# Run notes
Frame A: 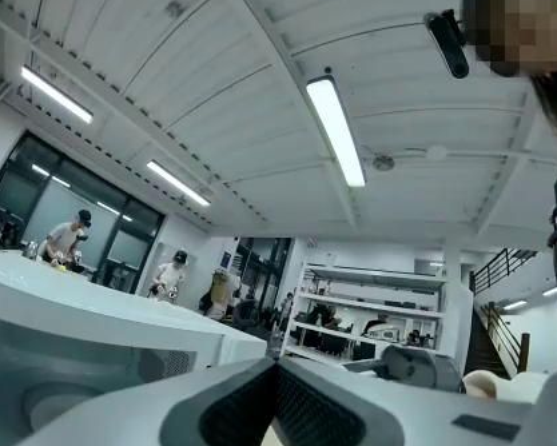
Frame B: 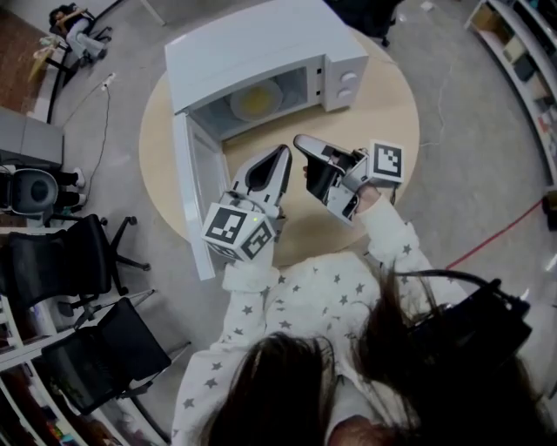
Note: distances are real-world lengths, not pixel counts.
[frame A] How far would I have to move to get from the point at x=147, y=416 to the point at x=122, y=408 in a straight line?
Around 1.0 centimeters.
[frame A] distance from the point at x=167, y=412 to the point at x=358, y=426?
Approximately 6.0 centimeters.
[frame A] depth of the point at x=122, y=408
I'd say 3.7 centimeters.
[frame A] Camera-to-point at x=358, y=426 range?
Estimated at 4.0 centimeters.
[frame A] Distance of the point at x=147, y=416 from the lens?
3.6 centimeters.
